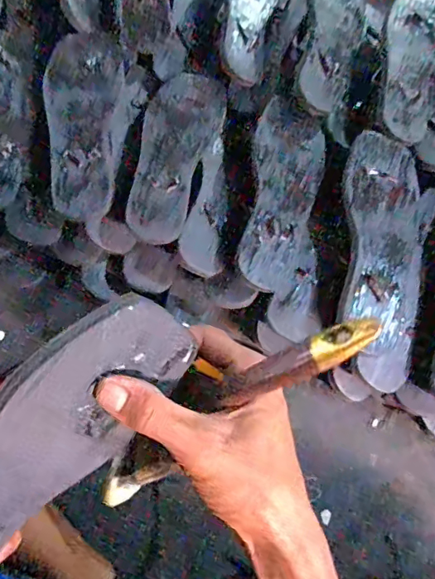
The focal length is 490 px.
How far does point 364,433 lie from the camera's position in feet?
1.841

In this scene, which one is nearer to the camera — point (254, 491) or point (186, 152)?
point (254, 491)

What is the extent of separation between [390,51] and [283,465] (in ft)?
1.788

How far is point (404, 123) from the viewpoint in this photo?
58.2 cm

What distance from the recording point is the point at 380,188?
556mm

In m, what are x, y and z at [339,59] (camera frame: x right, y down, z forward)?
(0.151, -0.286, 0.605)

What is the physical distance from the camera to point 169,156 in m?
0.551

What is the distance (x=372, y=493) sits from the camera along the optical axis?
21.05 inches

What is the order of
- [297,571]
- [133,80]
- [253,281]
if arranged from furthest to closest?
[133,80], [253,281], [297,571]

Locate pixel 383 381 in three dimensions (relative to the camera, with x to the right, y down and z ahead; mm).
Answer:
(177, 99, 530)

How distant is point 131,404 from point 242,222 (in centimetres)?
31.9

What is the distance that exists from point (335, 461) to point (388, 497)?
0.063m

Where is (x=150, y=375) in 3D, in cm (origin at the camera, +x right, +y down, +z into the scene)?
(-3.9, 5.0, 28.1)

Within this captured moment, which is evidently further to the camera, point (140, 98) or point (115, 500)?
point (140, 98)

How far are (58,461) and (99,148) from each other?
0.383 metres

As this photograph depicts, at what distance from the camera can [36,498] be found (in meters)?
0.270

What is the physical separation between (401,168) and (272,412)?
0.401 meters

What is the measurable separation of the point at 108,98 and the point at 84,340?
41.7 centimetres

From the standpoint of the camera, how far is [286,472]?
272 millimetres

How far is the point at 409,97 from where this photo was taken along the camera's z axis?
0.585 meters

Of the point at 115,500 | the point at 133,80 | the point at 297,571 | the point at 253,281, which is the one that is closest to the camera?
the point at 297,571

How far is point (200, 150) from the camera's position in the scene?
56.5 cm

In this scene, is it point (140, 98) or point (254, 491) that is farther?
point (140, 98)
